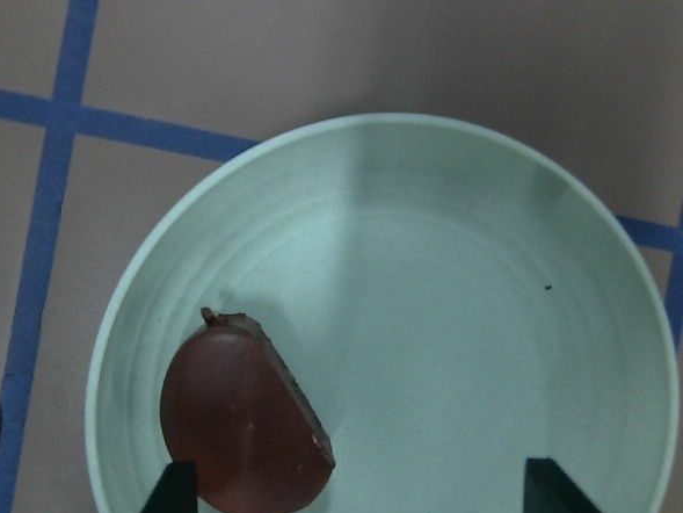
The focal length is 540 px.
the pale green round plate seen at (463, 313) fingertip range (inches): 3
